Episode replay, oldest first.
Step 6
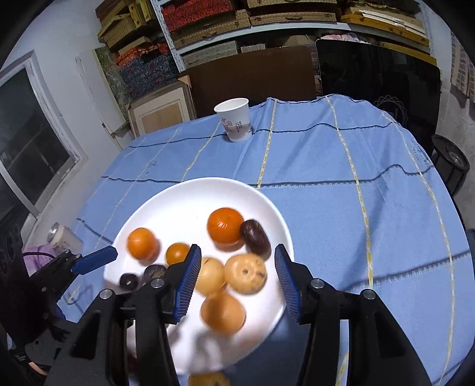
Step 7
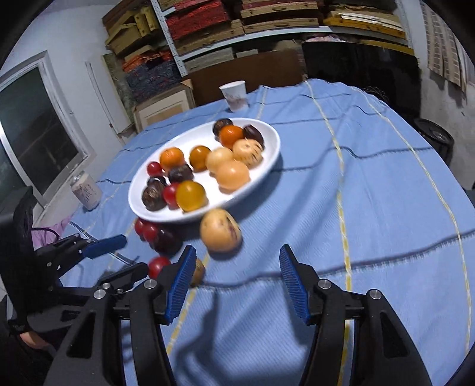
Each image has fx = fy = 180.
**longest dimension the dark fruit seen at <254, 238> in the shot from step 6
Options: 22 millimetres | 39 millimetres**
39 millimetres

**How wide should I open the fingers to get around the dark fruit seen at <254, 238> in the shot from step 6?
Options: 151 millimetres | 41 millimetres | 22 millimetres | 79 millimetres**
22 millimetres

